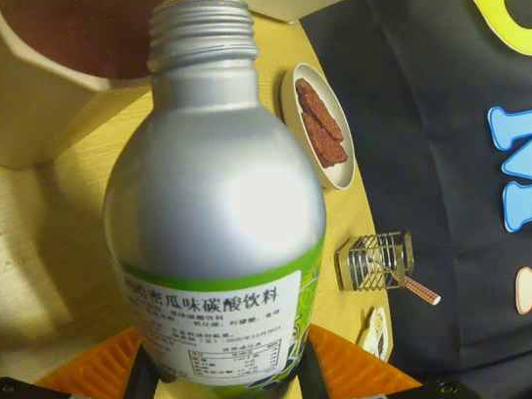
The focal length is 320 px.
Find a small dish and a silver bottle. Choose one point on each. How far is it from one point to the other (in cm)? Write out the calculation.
Small dish: pixel (305, 68), depth ≈ 43.2 cm
Silver bottle: pixel (213, 208), depth ≈ 6.8 cm
Difference across the image ≈ 25.4 cm
Depth difference = 43.2 - 6.8 = 36.4 cm
Distance = √(difference across the image² + depth difference²) = √(25.4² + 36.4²) = 44.4 cm
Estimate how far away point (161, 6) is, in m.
0.068
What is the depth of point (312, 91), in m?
0.449
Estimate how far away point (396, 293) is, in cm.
70.8
